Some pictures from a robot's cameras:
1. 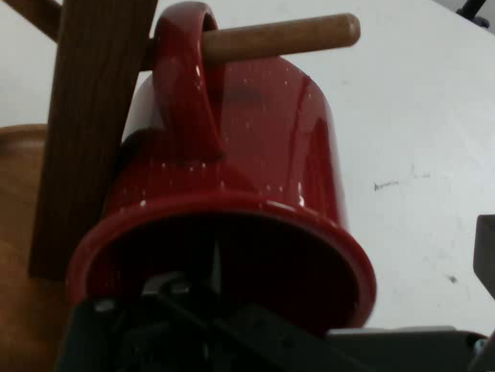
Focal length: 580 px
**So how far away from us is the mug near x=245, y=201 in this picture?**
approximately 16 cm

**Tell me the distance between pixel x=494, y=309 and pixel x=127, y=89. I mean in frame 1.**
approximately 27 cm

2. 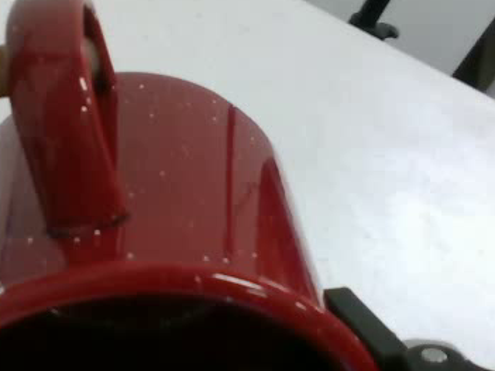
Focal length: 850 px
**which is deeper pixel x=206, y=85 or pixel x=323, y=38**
pixel x=323, y=38

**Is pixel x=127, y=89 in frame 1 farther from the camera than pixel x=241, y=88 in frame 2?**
no

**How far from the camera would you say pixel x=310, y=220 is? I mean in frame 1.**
approximately 16 cm

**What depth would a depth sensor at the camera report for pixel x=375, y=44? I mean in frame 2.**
approximately 56 cm

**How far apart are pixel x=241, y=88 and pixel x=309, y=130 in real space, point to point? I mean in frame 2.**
approximately 4 cm

